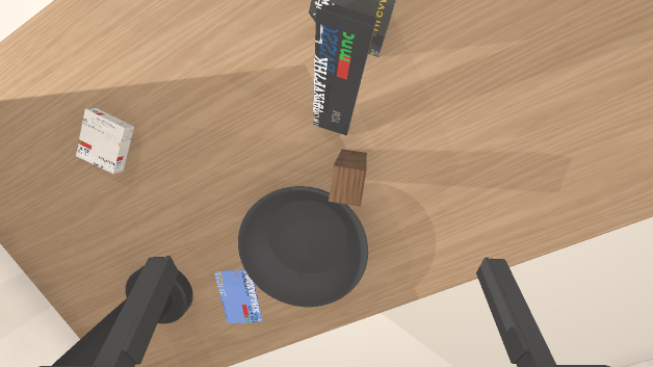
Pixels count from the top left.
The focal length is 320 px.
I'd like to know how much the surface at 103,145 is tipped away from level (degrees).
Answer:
0°.
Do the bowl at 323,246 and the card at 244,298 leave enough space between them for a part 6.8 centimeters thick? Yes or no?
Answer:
No.
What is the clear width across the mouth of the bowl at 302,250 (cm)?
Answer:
15.0 centimeters.
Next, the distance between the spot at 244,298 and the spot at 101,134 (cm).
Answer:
27.4 centimeters.
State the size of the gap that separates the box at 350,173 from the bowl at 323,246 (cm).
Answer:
1.2 centimeters.
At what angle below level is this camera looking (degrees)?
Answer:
74°.
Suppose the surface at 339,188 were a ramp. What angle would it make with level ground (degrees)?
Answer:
0°.
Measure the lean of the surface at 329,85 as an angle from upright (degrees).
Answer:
34°.
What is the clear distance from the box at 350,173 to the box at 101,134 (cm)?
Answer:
25.5 centimeters.
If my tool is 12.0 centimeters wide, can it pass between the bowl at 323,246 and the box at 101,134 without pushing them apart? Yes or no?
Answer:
Yes.
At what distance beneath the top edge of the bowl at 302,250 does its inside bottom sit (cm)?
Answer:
3.6 centimeters.
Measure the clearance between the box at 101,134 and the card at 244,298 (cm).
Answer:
17.6 centimeters.
